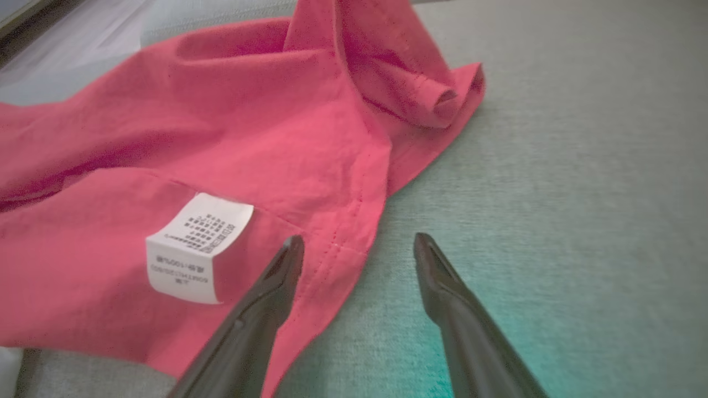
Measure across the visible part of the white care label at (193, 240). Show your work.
Physical size: about 4.4 cm
Opposite edges: (173, 296), (211, 195)
Size in pixels = sqrt((211 - 173)^2 + (296 - 195)^2) = 108 px
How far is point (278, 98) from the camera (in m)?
0.153
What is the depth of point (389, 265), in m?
0.123
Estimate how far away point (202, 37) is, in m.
0.144
